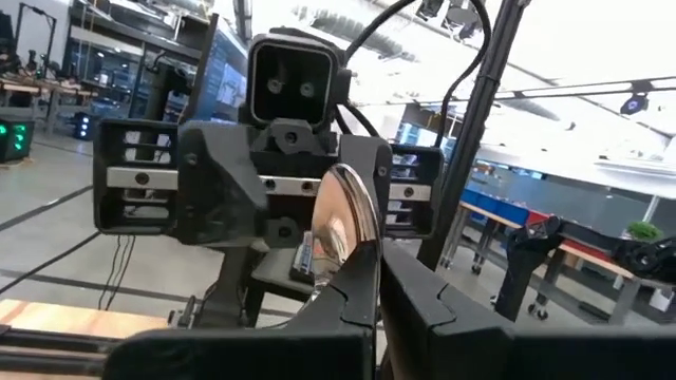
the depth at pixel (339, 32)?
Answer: Roughly 13.2 ft.
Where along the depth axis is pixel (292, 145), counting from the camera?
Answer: Roughly 0.6 ft.
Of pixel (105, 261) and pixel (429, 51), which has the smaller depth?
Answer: Pixel (105, 261).
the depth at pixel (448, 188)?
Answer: Roughly 2.1 ft.
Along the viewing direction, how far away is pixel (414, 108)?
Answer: Roughly 17.1 ft.
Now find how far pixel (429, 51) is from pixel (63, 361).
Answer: Roughly 14.6 ft.
